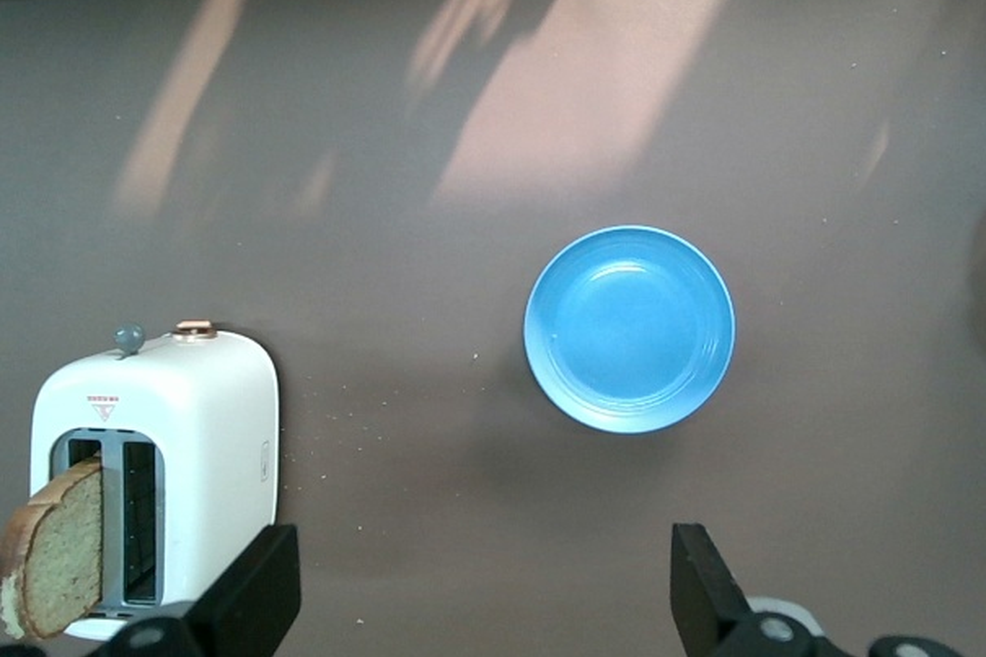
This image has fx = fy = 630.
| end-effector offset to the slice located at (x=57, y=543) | left 31.9 centimetres, down 13.3 centimetres, forward 26.3 centimetres |
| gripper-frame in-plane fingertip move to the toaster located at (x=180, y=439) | left 25.2 centimetres, down 7.1 centimetres |
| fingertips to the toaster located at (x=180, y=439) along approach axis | 30.3 centimetres |
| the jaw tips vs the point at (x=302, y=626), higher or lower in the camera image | higher |
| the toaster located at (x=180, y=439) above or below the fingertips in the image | above |
